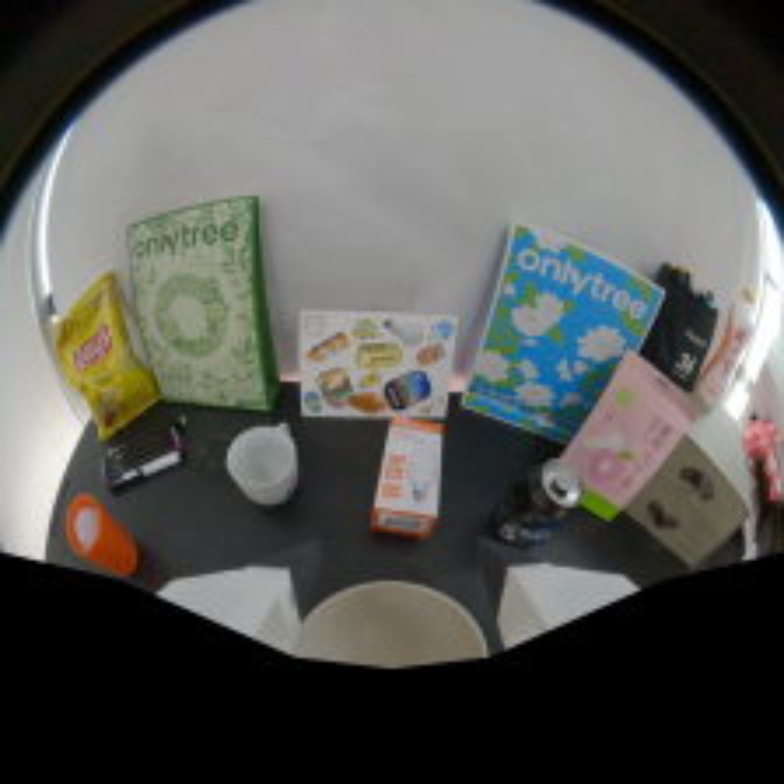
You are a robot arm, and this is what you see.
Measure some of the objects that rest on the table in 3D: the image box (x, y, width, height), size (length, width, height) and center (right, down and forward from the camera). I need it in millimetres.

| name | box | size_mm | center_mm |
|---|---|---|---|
| black soda can | [490, 458, 94, 88] | [62, 57, 109] | [146, 129, 277] |
| light bulb box | [371, 416, 73, 123] | [122, 63, 65] | [17, 97, 326] |
| white mug | [228, 424, 70, 80] | [79, 75, 70] | [-138, 90, 306] |

